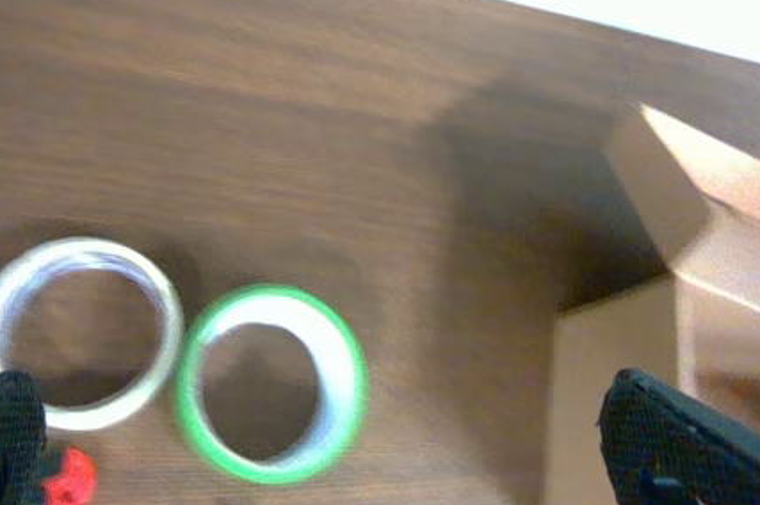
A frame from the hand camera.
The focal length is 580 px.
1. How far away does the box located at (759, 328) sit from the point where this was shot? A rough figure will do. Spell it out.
thirty-four centimetres
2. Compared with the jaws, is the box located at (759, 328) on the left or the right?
right
